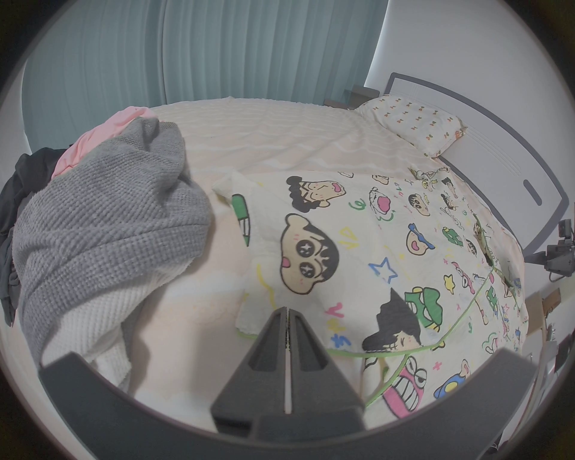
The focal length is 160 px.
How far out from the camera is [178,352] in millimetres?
66

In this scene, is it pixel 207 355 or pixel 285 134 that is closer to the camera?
pixel 207 355

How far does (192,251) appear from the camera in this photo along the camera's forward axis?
89 mm

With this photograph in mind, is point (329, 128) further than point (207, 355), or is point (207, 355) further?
point (329, 128)

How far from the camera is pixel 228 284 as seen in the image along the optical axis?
0.322 ft

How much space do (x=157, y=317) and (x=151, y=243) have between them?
0.179 ft

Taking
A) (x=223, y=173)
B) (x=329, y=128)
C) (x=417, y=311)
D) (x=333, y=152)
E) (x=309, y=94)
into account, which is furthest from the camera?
(x=309, y=94)

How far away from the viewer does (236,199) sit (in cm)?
13.1

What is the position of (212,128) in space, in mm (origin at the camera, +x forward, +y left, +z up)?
(298, 171, 233)

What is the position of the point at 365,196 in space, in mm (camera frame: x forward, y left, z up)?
(167, -91, 38)

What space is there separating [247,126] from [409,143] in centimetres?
81.2

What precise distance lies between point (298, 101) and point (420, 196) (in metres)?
1.350

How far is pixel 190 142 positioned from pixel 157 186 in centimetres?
22.0

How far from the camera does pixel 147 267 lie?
0.063 m

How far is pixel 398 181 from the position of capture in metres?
0.222

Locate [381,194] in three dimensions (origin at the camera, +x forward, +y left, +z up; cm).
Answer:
(18.0, -12.4, 4.6)

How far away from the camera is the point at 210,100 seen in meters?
0.643

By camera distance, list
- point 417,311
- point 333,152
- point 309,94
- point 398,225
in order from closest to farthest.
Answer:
point 417,311 → point 398,225 → point 333,152 → point 309,94

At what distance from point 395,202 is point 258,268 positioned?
193 millimetres

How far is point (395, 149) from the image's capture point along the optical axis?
1.360 ft

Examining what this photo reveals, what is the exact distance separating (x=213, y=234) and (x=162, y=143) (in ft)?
0.598

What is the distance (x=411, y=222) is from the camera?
168 millimetres

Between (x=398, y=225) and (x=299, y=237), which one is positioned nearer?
(x=299, y=237)
